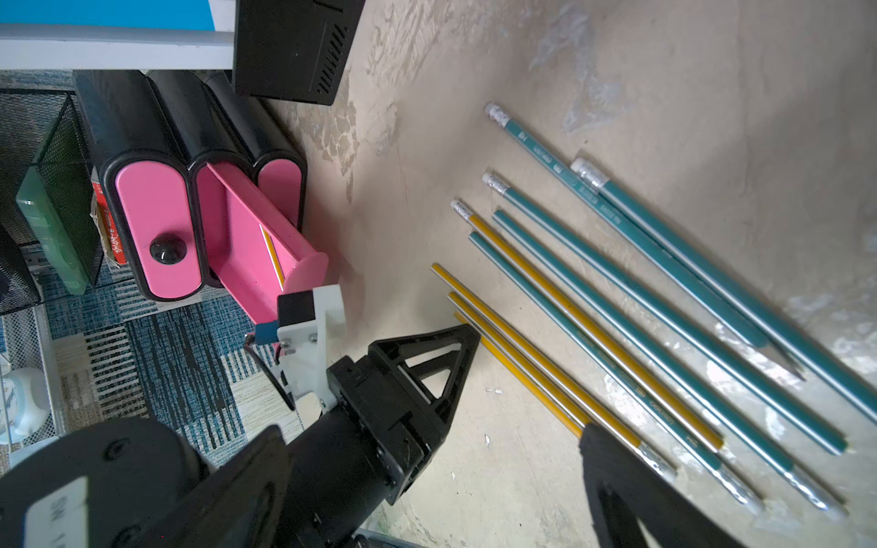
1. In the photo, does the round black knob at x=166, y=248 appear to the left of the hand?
yes
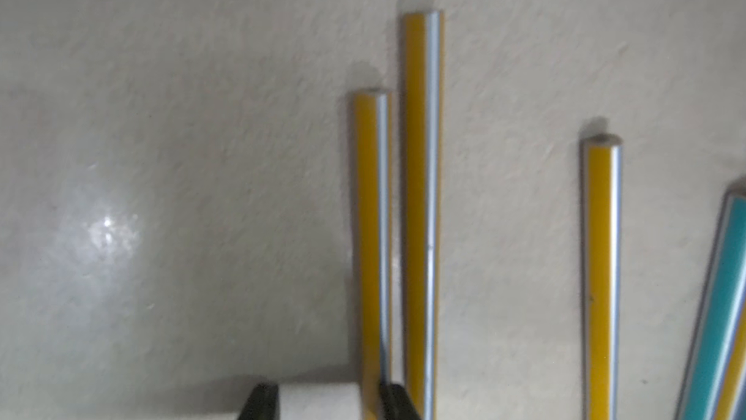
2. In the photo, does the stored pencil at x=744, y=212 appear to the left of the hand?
no
